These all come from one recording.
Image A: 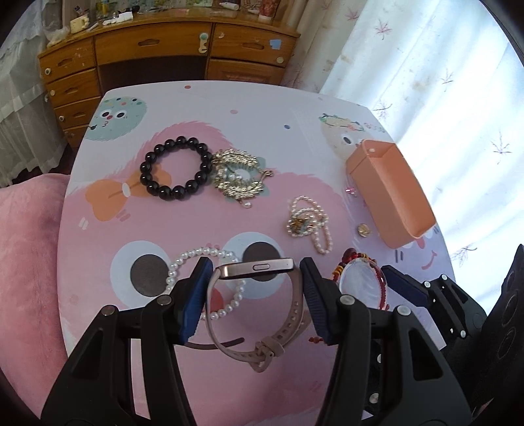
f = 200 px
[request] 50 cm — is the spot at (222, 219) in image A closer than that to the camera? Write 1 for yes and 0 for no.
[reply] 1
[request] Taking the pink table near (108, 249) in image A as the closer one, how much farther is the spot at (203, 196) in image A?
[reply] 5.7 cm behind.
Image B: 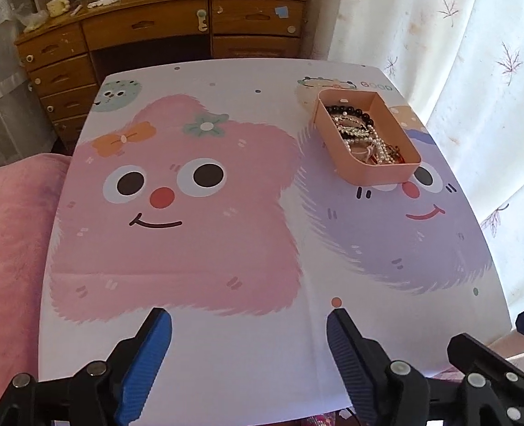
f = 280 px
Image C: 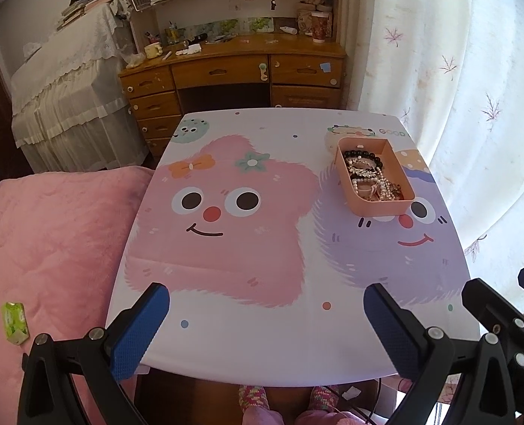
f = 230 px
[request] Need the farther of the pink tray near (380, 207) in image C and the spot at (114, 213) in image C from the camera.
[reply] That's the spot at (114, 213) in image C.
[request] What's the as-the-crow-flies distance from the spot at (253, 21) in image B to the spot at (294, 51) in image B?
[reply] It comes to 21.3 cm.
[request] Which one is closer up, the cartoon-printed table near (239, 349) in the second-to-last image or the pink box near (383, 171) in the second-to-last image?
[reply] the cartoon-printed table
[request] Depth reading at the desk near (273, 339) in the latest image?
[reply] It's 29.5 cm away.
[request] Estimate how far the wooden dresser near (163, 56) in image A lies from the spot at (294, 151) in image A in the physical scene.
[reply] Somewhere around 73.4 cm.
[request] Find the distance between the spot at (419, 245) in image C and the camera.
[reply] The depth is 35.6 cm.
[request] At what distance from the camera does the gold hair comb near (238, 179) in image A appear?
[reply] Approximately 24.0 cm.
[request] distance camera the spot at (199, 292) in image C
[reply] Around 34.2 cm.
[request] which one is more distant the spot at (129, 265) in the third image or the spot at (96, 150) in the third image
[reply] It's the spot at (96, 150) in the third image.
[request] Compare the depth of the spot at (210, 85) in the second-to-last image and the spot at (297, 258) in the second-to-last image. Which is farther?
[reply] The spot at (210, 85) in the second-to-last image is further.
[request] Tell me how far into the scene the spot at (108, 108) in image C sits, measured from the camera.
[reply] Roughly 106.8 cm.
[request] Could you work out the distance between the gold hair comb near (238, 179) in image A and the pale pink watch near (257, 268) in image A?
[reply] Close to 15.1 cm.
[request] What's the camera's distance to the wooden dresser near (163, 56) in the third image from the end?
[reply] It's roughly 58.1 cm from the lens.
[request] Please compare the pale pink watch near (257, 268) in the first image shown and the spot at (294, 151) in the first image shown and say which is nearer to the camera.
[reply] The pale pink watch near (257, 268) in the first image shown, I think.
